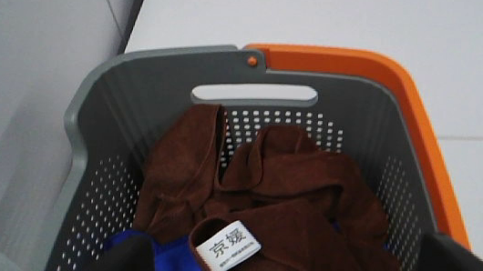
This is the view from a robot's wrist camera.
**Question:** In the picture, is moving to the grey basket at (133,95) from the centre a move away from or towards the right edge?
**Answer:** away from

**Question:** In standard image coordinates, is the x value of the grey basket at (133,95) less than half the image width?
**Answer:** yes

